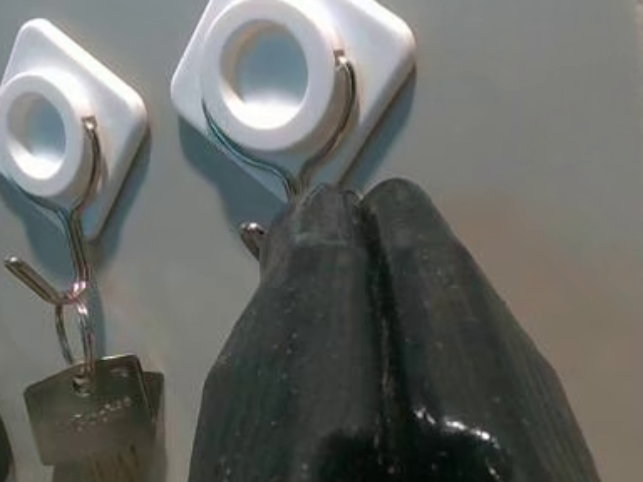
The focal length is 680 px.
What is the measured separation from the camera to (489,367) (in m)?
0.064

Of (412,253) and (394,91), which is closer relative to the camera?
(412,253)

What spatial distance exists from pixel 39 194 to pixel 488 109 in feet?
0.327

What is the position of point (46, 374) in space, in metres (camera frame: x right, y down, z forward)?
(-0.068, 0.032, 0.169)

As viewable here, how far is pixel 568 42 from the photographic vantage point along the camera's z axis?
10.0cm

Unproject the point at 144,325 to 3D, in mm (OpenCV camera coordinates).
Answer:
(-39, 18, 151)

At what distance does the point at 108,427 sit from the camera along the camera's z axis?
149 millimetres

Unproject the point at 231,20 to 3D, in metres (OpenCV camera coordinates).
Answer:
(-0.016, -0.039, 0.116)

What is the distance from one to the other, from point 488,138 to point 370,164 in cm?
2.2

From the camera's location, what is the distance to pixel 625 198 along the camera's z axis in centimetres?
10.3

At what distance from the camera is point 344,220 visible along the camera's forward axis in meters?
0.089

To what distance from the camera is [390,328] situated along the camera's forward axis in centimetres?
7.0

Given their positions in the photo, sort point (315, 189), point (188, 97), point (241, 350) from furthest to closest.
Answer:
point (188, 97) > point (315, 189) > point (241, 350)

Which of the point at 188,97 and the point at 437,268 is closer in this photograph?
the point at 437,268

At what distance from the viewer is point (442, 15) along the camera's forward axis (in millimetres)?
106

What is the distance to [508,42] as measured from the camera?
4.05 inches

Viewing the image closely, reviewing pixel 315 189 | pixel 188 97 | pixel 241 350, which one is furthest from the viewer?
pixel 188 97

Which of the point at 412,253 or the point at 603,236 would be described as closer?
the point at 412,253

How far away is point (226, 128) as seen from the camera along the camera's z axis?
12.2 centimetres

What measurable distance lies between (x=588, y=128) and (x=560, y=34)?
0.049ft

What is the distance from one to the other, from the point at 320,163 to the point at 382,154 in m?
0.011

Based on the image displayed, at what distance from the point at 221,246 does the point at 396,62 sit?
0.171ft
